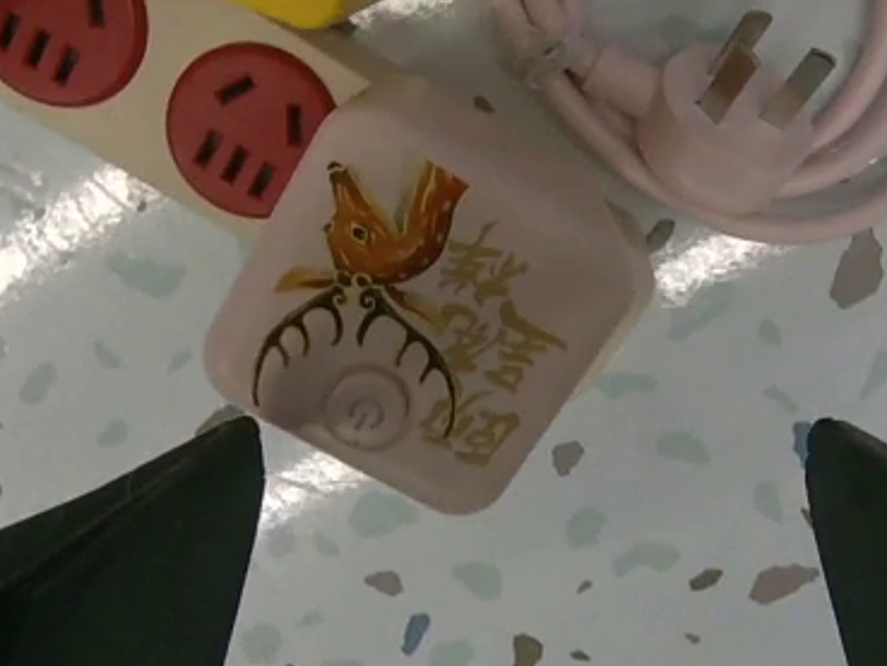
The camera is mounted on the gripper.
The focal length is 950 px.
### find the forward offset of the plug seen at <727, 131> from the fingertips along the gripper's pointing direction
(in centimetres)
Along the tool axis, the plug seen at <727, 131> sits beyond the tool tip by 7.8cm.

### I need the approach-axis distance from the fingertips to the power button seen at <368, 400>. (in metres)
The approach depth from the fingertips to the power button seen at <368, 400> is about 0.008m.

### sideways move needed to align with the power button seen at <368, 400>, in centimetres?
To be in line with the power button seen at <368, 400>, the fingertips should slide 2.6cm left.

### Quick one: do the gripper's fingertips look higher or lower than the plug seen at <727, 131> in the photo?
The gripper's fingertips are lower in the photo.

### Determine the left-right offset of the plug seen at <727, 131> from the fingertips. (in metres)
The left/right displacement of the plug seen at <727, 131> relative to the tool tip is 0.040m right.

